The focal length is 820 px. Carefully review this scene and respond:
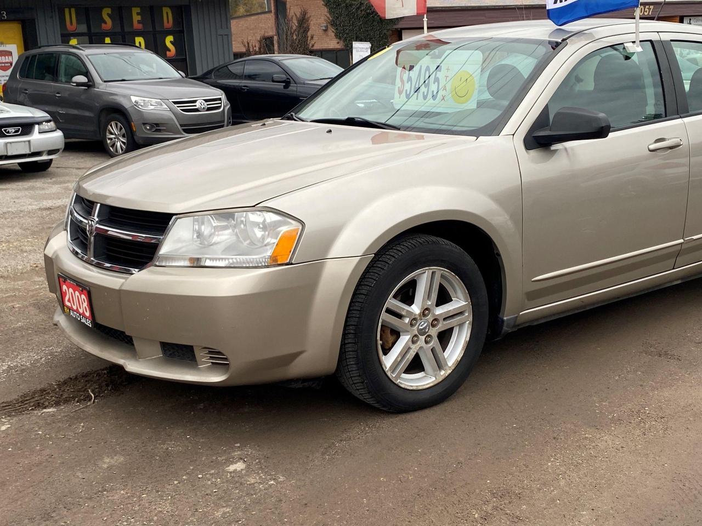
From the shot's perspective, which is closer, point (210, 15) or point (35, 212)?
point (35, 212)

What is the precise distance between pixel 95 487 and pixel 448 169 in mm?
1870

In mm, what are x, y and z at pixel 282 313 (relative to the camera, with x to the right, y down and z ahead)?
(-254, 189, 3039)

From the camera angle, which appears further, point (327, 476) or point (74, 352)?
point (74, 352)

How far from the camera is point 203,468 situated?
123 inches

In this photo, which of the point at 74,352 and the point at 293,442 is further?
the point at 74,352

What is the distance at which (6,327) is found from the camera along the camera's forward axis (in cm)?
469

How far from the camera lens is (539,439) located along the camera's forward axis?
3318 mm

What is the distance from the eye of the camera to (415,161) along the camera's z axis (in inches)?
134

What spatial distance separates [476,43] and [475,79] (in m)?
0.37

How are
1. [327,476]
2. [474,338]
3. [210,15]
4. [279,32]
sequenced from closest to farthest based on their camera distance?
[327,476]
[474,338]
[210,15]
[279,32]

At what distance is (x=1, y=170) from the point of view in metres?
11.1

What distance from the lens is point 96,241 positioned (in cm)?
343

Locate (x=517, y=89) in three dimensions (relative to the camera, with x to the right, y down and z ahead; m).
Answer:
(0.78, -0.82, 3.84)

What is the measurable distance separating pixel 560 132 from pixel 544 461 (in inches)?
56.7

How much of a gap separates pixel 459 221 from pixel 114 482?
1725mm

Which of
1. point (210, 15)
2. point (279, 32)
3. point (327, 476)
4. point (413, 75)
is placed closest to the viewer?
point (327, 476)

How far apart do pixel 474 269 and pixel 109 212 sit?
5.15 ft

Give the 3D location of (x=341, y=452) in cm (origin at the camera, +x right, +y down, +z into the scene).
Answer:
(-4, 75, 324)

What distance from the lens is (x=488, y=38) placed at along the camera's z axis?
432 centimetres

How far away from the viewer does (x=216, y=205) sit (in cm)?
311

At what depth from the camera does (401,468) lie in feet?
10.2

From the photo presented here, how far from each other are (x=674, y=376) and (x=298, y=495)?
6.72 ft
